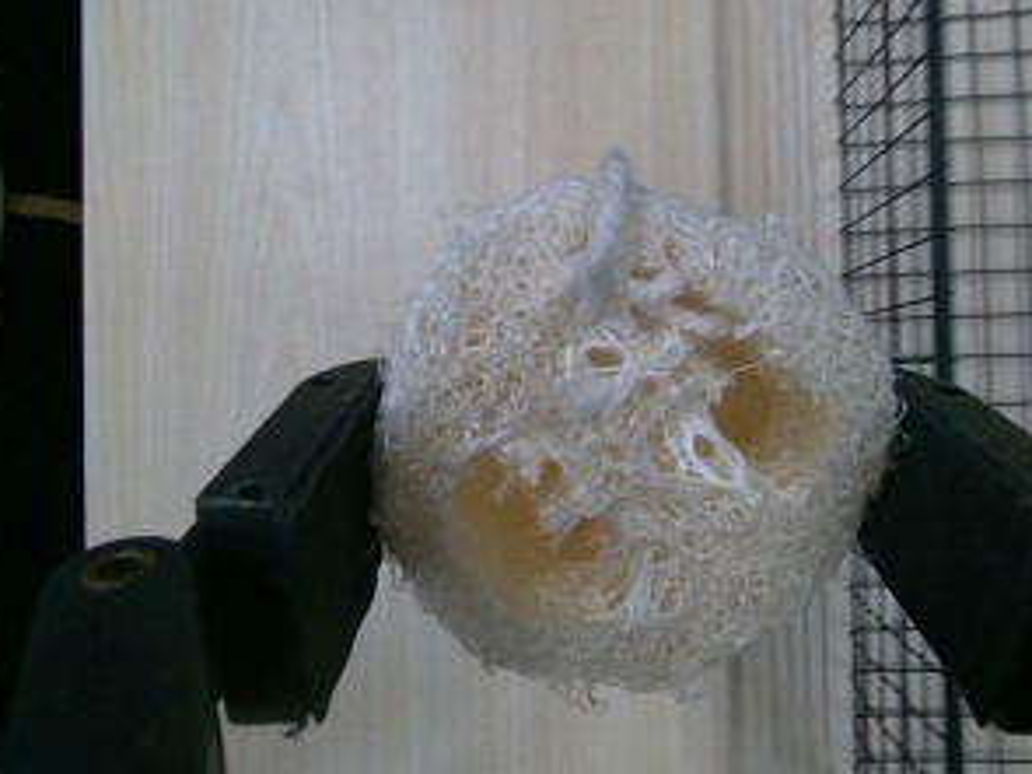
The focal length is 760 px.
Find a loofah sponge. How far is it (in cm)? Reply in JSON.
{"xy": [638, 411], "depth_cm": 7.1}
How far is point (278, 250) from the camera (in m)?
0.25
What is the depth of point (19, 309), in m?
0.35
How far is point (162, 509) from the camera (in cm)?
24.6
